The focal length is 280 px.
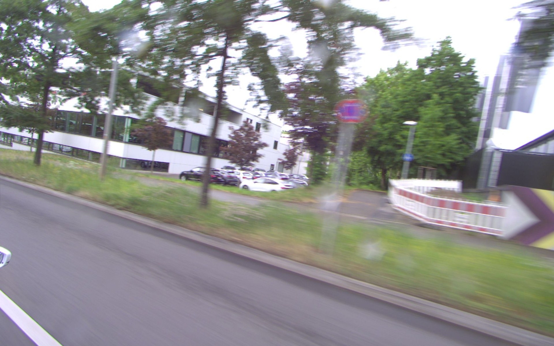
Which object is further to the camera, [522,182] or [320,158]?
[320,158]

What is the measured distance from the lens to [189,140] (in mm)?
35711

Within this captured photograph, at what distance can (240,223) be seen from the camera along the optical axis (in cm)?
619

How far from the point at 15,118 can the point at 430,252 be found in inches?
649

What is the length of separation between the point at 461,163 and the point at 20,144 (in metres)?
53.7

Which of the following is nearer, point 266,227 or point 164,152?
point 266,227

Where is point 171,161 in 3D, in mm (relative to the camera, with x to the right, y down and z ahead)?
(-12761, -2178, 33931)

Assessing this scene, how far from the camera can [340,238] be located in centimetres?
623

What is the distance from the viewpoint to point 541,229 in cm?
843

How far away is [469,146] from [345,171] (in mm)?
9336

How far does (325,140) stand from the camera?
60.4 ft

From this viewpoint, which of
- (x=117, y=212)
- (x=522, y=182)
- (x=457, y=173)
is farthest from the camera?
(x=457, y=173)

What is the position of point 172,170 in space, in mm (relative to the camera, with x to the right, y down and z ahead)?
(-12760, -1156, 34215)

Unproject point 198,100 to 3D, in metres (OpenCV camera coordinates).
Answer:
(-2.82, -2.72, 10.08)

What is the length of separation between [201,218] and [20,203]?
485 cm

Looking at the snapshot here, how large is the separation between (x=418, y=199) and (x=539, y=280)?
604cm

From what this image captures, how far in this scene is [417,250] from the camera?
201 inches

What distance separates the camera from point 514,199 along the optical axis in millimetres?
8779

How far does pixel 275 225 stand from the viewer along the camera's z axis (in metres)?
6.55

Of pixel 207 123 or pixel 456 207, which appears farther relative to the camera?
pixel 207 123

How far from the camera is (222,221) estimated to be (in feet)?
21.4

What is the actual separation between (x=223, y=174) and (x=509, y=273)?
25384 millimetres

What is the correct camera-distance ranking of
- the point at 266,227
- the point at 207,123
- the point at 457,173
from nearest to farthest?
the point at 266,227 < the point at 457,173 < the point at 207,123
